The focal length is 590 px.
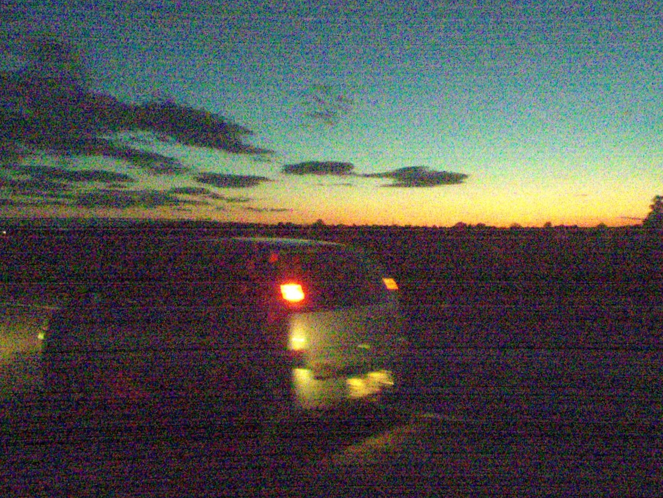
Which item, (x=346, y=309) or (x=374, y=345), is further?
(x=346, y=309)

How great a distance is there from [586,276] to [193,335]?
1310 cm

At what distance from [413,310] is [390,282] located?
0.70m

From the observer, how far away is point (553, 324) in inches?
464

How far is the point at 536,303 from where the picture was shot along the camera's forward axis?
13.0 meters

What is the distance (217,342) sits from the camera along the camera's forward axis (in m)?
4.78

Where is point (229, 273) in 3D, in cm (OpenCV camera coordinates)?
(-81, 19, 496)

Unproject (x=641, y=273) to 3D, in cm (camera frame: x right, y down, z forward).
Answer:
(835, 63, 1479)

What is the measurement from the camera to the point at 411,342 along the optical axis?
3928 mm

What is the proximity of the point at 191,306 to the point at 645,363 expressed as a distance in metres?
6.05

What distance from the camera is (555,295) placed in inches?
501

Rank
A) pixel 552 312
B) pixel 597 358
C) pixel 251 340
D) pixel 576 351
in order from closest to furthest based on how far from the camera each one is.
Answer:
pixel 251 340 < pixel 597 358 < pixel 576 351 < pixel 552 312

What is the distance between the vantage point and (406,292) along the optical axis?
13.2 feet

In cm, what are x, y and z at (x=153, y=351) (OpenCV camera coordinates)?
(-149, 84, 530)

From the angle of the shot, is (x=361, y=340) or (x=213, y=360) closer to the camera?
(x=361, y=340)

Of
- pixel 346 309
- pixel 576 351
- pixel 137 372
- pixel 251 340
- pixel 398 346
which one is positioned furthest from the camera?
pixel 576 351

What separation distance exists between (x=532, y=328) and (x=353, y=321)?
27.0ft

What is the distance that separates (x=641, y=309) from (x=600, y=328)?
5.26 ft

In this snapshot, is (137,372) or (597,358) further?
(597,358)

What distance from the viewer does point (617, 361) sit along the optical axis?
7676 mm

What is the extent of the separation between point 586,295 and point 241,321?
9892mm

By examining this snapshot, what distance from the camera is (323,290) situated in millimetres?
4411

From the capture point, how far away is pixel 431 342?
13.3 ft
